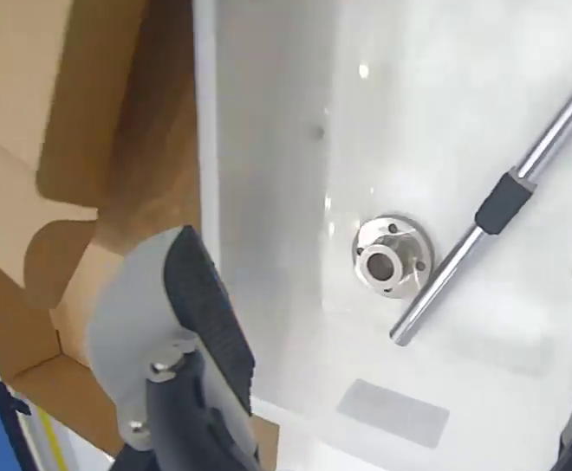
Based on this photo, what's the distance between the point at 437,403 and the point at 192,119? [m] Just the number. 0.252
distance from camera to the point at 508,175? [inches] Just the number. 8.0
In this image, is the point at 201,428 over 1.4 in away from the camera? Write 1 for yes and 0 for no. 1
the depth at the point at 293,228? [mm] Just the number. 290
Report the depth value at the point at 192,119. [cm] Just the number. 26.0
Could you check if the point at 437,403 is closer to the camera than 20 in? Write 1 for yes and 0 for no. 1
